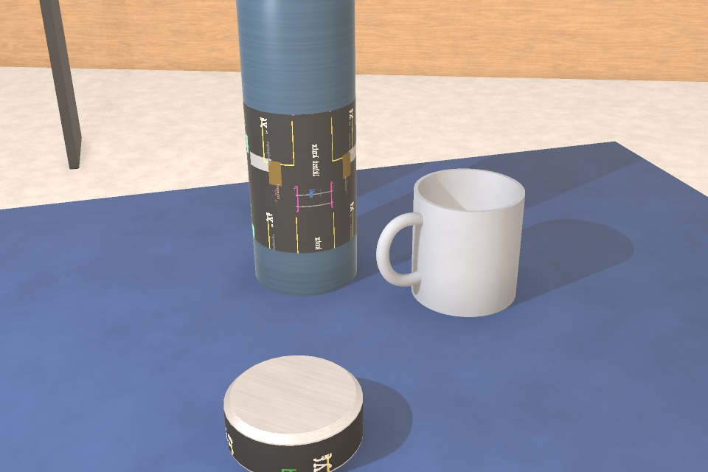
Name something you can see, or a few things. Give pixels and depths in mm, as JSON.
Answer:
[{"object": "can", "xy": [293, 416], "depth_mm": 469}]

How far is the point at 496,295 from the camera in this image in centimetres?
62.6

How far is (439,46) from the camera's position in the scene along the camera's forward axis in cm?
358.2

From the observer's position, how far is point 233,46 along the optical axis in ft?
12.102

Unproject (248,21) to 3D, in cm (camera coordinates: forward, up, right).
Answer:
(57.3, 15.3, -7.5)

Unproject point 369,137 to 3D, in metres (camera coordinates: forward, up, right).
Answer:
(2.913, 0.357, 0.055)

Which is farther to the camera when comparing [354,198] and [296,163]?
[354,198]

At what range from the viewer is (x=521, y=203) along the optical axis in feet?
1.998

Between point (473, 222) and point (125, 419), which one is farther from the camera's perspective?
point (473, 222)

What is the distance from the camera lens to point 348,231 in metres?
0.655

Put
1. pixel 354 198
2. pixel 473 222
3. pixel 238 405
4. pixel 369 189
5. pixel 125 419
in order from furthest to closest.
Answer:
pixel 369 189, pixel 354 198, pixel 473 222, pixel 125 419, pixel 238 405

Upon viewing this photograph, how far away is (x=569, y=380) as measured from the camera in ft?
1.818

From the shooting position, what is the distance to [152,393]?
546mm

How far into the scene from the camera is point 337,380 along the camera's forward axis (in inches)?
19.64

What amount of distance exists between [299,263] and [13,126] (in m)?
2.755

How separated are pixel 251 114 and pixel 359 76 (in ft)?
10.205

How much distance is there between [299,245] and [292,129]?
3.80 inches

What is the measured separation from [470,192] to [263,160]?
0.579 ft
